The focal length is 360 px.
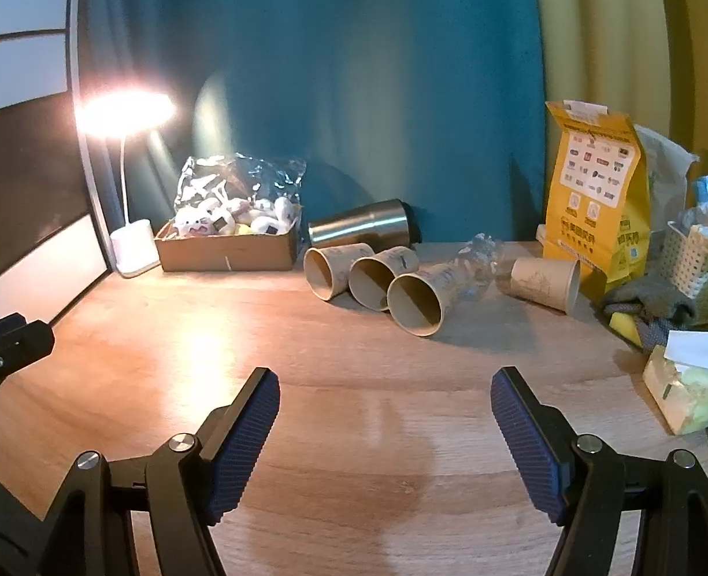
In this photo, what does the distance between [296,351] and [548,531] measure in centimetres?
31.5

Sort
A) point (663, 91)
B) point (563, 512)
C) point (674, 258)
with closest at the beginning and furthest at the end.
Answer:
point (563, 512) → point (674, 258) → point (663, 91)

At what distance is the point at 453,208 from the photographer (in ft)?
1.96

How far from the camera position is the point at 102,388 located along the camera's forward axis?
34.7 centimetres

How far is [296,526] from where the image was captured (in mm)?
224

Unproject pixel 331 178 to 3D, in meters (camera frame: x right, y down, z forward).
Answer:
(-0.041, -0.190, 0.607)

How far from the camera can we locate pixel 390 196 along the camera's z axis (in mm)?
607

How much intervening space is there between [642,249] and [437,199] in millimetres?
350

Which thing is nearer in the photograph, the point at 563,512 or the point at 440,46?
the point at 563,512

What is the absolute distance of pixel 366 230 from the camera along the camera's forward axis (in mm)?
546

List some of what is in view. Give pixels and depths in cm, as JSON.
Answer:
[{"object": "tall yellow paper bag", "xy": [592, 203], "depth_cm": 38.1}, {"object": "light wooden bench", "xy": [332, 418], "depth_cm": 31.7}]

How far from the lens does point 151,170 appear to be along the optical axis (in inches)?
23.09

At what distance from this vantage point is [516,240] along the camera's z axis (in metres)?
0.61

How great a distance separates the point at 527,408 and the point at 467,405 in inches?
9.66

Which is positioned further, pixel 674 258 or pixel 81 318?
pixel 81 318

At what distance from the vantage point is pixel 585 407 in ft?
0.92

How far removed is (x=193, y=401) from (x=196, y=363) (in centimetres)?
6.3

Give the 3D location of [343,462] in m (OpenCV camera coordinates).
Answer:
(-0.011, 0.146, 0.274)
